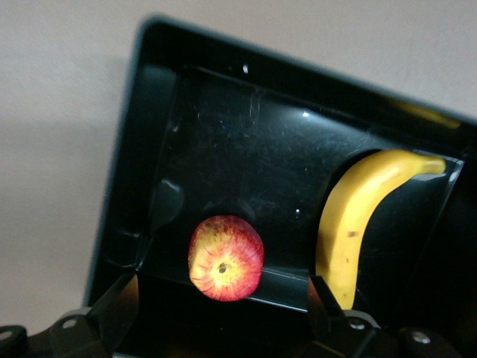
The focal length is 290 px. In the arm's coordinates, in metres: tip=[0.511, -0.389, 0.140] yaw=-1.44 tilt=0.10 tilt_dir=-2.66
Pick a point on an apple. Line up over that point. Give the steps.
Apple: pixel (226, 258)
Where the gripper would land: (225, 239)
Error right in the picture ≈ 0.000 m
Error up in the picture ≈ -0.015 m
Picture right, in the arm's axes = (cos(yaw), sin(yaw)) = (cos(-1.44), sin(-1.44)) = (0.130, -0.991)
Picture up, in the arm's axes = (-sin(yaw), cos(yaw)) = (0.991, 0.130)
Move = error right × picture right + error up × picture up = 0.000 × (0.130, -0.991) + (-0.015) × (0.991, 0.130) = (-0.015, -0.002) m
New position = tip + move = (0.511, -0.389) + (-0.015, -0.002) = (0.496, -0.391) m
Length of the move = √((-0.015)² + (-0.002)²) = 0.015 m
Already lined up (within 0.02 m)? 0.015 < 0.02, so yes
